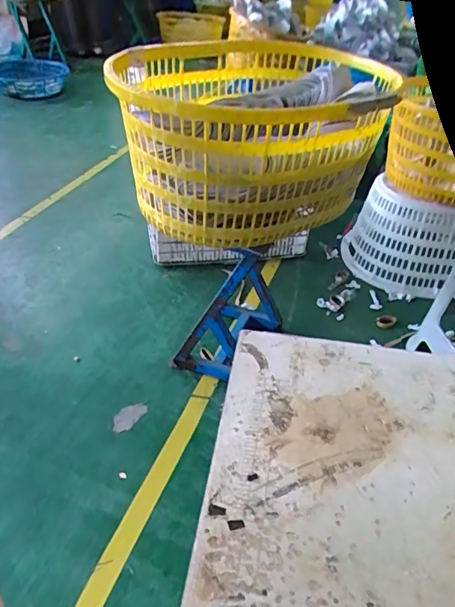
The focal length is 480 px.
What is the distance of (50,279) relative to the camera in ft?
5.078

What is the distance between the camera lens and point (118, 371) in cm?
131.8

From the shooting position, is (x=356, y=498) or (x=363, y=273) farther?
(x=363, y=273)

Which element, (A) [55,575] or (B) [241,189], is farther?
(A) [55,575]

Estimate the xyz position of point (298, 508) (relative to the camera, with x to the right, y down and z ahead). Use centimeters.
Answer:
(4.4, 12.7, 29.5)

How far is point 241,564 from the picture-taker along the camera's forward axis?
0.879ft

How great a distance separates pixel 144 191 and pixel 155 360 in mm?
567

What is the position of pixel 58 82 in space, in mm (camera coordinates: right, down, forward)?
(-845, -1107, 2382)

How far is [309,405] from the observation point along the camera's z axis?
35.5cm

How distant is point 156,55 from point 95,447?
859 mm

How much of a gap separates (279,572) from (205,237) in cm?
69.6

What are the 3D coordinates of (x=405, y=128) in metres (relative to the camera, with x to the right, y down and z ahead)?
(0.517, -0.508, 1.383)

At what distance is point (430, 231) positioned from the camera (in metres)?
1.467

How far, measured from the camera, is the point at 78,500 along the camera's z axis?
1.032 metres

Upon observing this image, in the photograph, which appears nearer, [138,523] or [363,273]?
[138,523]

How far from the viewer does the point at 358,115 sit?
81.0cm

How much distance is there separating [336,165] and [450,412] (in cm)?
62.5

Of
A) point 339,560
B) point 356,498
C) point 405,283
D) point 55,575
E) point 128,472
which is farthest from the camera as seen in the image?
point 405,283

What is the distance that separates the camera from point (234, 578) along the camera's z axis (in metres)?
0.263

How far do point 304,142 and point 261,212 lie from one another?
14.3 cm

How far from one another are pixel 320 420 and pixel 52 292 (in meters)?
1.321

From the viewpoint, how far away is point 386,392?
36.6cm

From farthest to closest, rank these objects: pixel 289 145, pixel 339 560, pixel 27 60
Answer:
1. pixel 27 60
2. pixel 289 145
3. pixel 339 560
